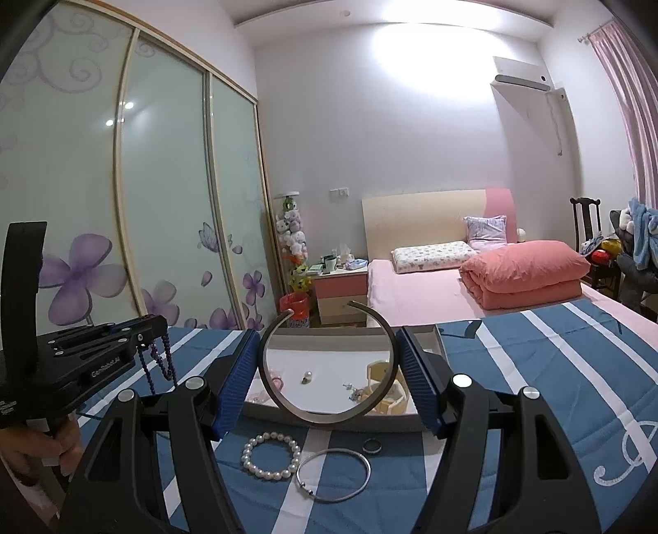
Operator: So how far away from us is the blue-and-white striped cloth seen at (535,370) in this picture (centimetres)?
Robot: 25.1 centimetres
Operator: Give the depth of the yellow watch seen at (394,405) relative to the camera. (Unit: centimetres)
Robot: 24.9 centimetres
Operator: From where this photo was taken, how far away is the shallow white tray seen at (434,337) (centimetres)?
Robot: 38.7 centimetres
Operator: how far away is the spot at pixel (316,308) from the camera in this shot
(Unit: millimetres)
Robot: 2274 millimetres
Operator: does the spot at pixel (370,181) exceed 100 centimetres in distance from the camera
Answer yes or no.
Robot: yes
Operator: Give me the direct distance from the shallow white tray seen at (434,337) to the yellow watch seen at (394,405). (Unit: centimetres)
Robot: 17.6 centimetres
